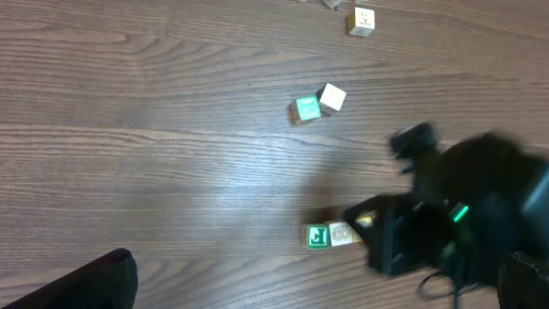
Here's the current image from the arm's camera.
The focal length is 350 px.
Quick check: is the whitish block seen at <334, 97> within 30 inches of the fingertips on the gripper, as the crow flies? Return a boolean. true
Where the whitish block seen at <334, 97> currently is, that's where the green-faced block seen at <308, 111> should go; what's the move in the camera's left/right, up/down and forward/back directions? right by 1.4 inches, up by 0.8 inches and forward by 0.5 inches
